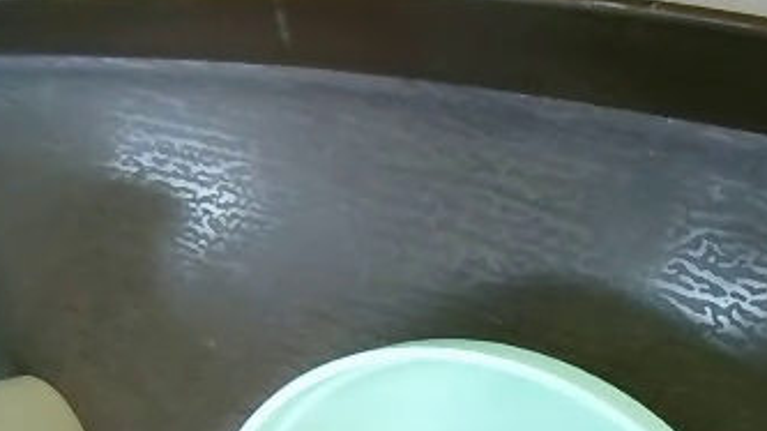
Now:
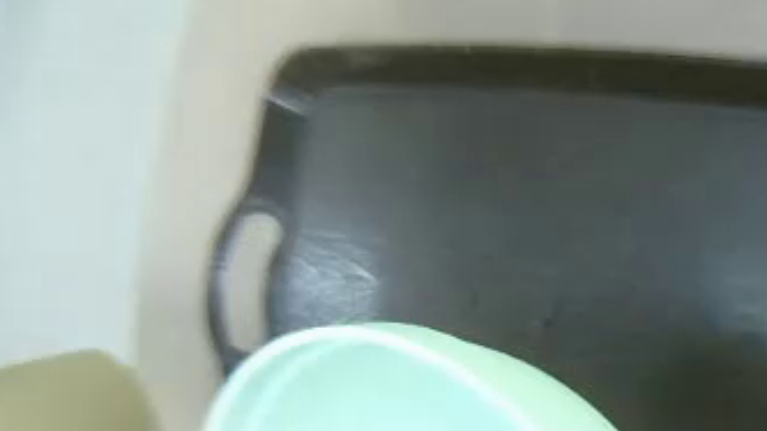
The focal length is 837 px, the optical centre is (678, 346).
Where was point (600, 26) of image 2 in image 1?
out of view
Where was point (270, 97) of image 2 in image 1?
out of view
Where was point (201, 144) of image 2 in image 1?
out of view
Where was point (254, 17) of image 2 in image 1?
out of view
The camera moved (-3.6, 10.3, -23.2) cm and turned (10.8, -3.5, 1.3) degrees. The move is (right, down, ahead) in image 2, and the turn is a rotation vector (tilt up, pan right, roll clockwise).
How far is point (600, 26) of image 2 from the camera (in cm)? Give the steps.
Same point in image 1: out of view, so can't triangulate
Estimated depth: about 43.0 cm
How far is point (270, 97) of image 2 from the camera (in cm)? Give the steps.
Same point in image 1: out of view, so can't triangulate
Estimated depth: about 45.6 cm
